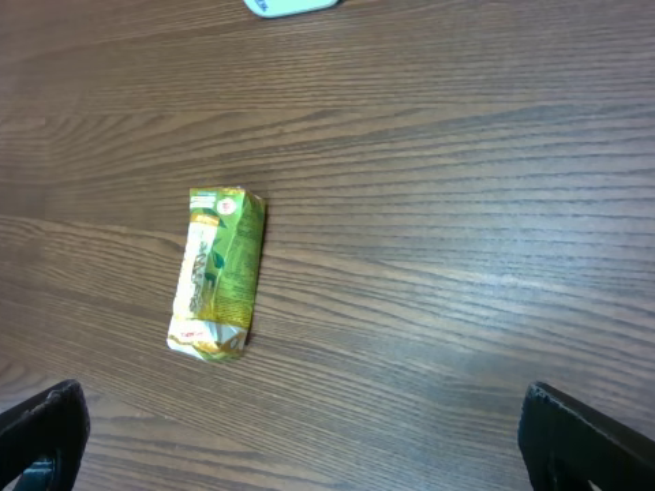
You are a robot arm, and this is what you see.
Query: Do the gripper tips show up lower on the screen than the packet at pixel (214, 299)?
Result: Yes.
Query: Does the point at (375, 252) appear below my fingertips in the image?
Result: No.
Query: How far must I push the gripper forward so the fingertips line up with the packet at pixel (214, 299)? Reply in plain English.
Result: Along the tool axis, the packet at pixel (214, 299) sits beyond the tool tip by 220 millimetres.
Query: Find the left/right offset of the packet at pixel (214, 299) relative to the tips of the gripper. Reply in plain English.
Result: To line the gripper up with the packet at pixel (214, 299), it needs to move 69 millimetres left.
